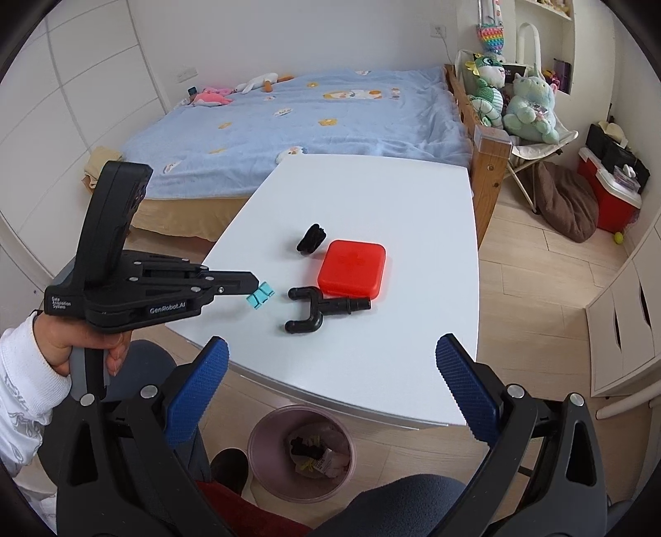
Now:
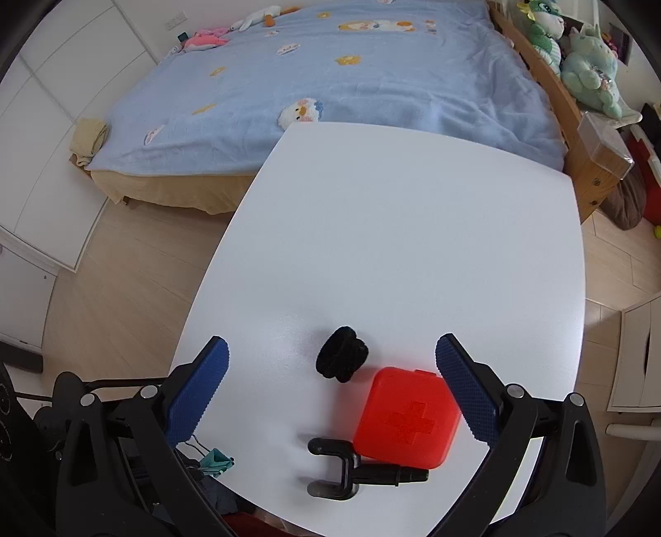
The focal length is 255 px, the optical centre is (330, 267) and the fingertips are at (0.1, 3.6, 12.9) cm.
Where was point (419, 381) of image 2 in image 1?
[354, 243]
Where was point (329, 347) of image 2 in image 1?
[305, 237]
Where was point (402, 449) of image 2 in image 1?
[348, 281]
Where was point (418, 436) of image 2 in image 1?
[356, 268]
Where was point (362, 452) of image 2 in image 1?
[323, 290]
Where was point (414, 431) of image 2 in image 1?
[353, 265]
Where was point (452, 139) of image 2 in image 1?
[388, 157]
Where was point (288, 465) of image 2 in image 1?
[275, 317]
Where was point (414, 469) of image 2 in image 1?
[359, 298]
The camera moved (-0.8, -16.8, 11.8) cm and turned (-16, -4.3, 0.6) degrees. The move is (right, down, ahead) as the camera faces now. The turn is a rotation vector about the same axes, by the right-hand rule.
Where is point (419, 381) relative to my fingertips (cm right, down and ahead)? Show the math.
In image 1: (354, 243)
Lens distortion: large, but it has little effect on this depth
Without the rotation = (354, 243) rotated by (16, 4.3, -0.6) degrees = (375, 166)
Disparity in y = 166 − 381 = -215 px
Pixels from centre = 166 − 267 = -101 px
Depth = (focal length × move down − pixels from centre × move ahead) / disparity = (255 × (-16.8) − (-101) × 11.8) / (-215) = (-4284 − (-1191.8)) / (-215) = -3092.2 / (-215) = 14.4 cm
Right of the camera ≈ 5.7 cm
Down from the camera ≈ 7.3 cm
Offset = (right, down, depth) − fingertips = (5.7, 7.3, 14.4) − (0.1, 3.6, 12.9) = (5.6, 3.7, 1.5) cm
Between the fingers? no
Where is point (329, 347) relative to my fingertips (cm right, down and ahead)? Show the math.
In image 1: (305, 237)
Lens distortion: small
Without the rotation = (305, 237) rotated by (16, 4.3, -0.6) degrees = (322, 161)
Disparity in y = 161 − 347 = -186 px
Pixels from centre = 161 − 267 = -106 px
Depth = (focal length × move down − pixels from centre × move ahead) / disparity = (255 × (-16.8) − (-106) × 11.8) / (-186) = (-4284 − (-1250.8)) / (-186) = -3033.2 / (-186) = 16.3 cm
Right of the camera ≈ -0.1 cm
Down from the camera ≈ 5.3 cm
Offset = (right, down, depth) − fingertips = (-0.1, 5.3, 16.3) − (0.1, 3.6, 12.9) = (-0.2, 1.7, 3.4) cm
Between the fingers? no
